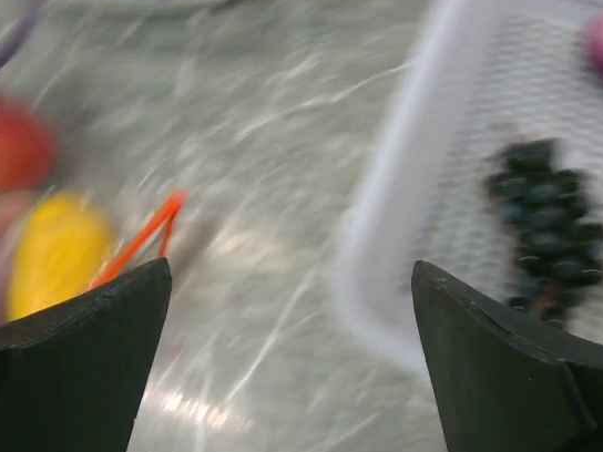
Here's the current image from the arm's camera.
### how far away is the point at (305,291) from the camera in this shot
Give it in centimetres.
The depth is 32.8 centimetres.

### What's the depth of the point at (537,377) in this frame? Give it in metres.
0.069 metres from the camera.

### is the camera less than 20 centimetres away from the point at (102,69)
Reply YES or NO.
NO.

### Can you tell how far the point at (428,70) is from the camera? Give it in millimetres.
About 251 millimetres.

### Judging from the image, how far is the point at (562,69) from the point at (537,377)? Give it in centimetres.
About 36.0 centimetres.

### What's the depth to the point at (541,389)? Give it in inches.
It's about 2.6 inches away.

